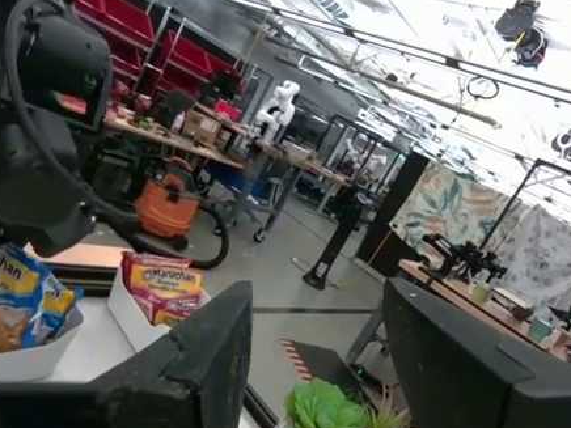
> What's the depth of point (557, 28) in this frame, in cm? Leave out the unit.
376
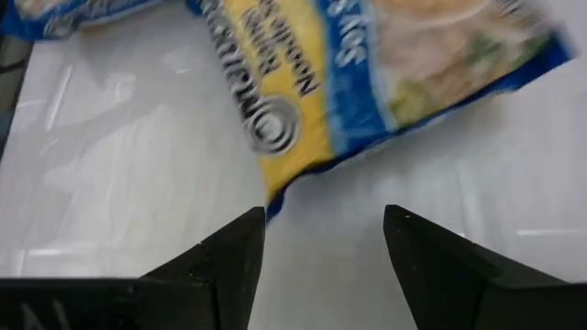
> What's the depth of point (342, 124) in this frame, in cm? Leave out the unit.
10
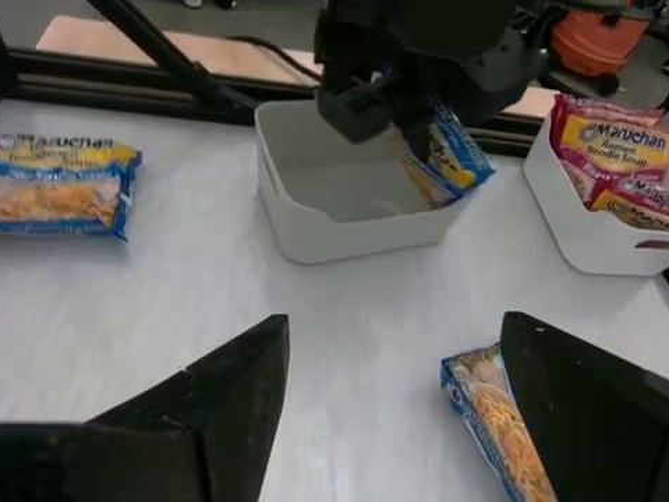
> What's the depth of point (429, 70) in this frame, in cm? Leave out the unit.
31
